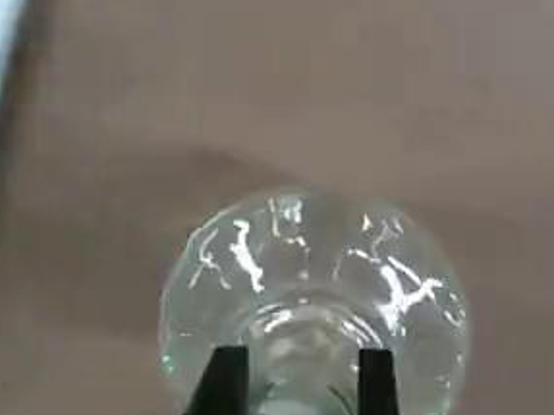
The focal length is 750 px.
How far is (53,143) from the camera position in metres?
0.273

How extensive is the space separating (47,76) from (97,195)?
4.6cm

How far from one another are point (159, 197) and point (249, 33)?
68 mm

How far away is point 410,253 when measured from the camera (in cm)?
19.9

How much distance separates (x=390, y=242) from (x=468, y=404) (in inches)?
5.06

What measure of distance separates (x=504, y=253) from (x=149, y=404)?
14.7 centimetres

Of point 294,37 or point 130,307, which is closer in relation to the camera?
point 294,37

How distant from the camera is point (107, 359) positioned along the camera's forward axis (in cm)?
29.2

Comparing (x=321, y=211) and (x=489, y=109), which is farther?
(x=489, y=109)

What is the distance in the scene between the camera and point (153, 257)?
0.927 feet

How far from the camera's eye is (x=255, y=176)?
0.903 feet

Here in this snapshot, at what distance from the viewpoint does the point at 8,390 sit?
0.967 feet

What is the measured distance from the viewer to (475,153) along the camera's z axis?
272 mm

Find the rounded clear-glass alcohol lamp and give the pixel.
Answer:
[313,311]

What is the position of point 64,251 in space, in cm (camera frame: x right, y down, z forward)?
(-7.6, 1.5, 28.2)

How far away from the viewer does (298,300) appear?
177 millimetres

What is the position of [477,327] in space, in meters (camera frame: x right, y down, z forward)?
(0.078, 0.046, 0.288)

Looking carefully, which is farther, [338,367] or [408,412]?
[408,412]
